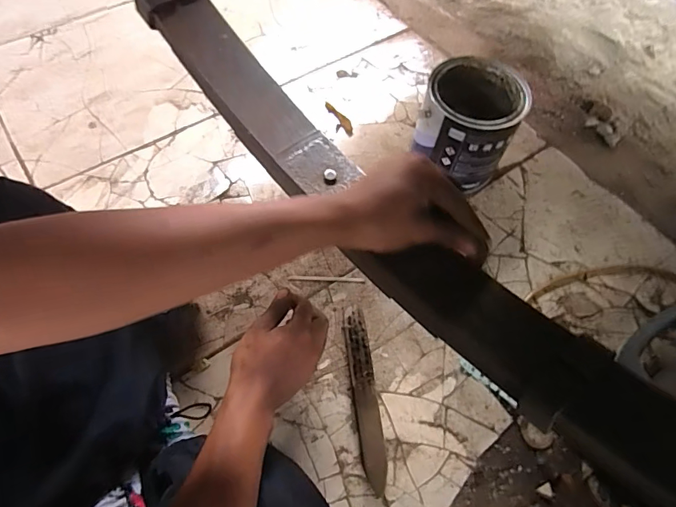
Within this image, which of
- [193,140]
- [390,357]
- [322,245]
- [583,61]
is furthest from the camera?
[583,61]

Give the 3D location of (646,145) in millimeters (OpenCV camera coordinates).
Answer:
(530, -186, 754)

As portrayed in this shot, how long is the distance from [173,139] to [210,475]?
0.566 metres

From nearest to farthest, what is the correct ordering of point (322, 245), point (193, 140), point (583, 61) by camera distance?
point (322, 245) < point (193, 140) < point (583, 61)

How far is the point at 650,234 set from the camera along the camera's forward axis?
0.674 metres

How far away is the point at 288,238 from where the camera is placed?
0.328m

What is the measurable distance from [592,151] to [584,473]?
51.8 centimetres

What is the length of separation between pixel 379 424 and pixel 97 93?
28.58 inches

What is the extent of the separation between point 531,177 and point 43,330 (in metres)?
0.709

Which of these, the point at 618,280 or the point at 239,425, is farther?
the point at 618,280

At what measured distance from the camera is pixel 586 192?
71.7cm

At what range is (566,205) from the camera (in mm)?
706

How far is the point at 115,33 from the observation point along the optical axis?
84.8 centimetres

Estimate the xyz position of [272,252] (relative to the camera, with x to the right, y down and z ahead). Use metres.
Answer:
(-0.050, -0.001, 0.329)

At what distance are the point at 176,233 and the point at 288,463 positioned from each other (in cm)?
28.7

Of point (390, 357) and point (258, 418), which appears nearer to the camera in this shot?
point (258, 418)

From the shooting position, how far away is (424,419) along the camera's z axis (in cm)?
56.0

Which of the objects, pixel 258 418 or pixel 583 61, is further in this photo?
pixel 583 61

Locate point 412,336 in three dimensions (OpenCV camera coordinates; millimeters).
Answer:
(104, 115, 610)

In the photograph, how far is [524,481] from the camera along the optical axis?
0.535 metres

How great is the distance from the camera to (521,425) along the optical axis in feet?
1.845

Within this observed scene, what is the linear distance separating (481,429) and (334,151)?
15.55 inches

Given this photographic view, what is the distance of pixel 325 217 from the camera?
33.2 centimetres
